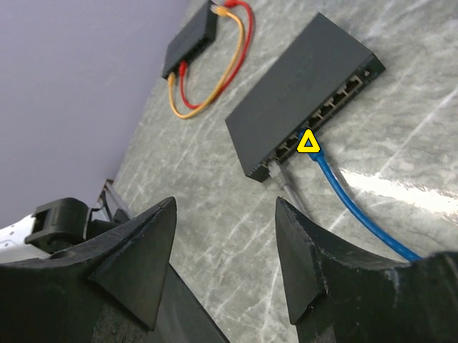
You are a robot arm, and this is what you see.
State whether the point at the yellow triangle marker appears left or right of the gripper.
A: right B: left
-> A
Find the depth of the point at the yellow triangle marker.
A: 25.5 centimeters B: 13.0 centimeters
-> A
